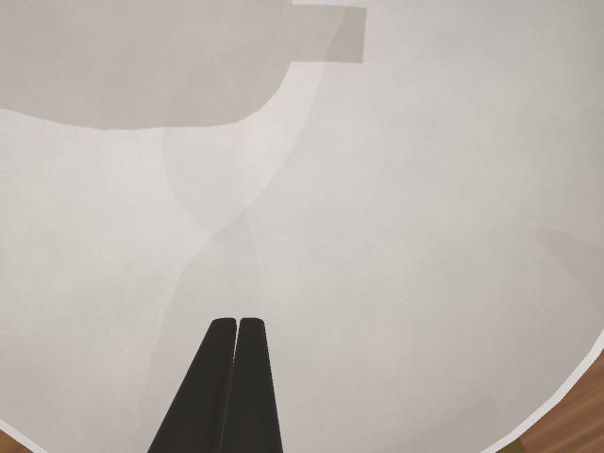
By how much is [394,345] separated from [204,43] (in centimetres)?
12.3

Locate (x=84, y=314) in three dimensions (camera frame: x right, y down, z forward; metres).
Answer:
(-0.075, 0.030, 0.191)

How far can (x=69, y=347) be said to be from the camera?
0.604 ft

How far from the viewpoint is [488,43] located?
0.163m

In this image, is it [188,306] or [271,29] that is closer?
[271,29]

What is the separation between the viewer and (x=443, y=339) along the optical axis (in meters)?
0.193

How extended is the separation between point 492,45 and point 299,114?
66mm

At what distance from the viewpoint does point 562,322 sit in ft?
0.533

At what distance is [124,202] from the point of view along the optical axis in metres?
0.200

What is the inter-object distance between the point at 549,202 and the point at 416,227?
4.8 centimetres

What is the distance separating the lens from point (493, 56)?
16.5 cm

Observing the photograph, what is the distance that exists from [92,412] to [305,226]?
9.6 cm

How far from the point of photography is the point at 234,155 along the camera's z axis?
19.8 centimetres

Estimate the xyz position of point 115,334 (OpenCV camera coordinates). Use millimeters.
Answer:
(-65, 38, 196)

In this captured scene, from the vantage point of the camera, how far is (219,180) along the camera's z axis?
0.202 m

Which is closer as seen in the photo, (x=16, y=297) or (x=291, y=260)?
(x=16, y=297)

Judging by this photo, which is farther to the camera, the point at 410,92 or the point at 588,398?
the point at 588,398
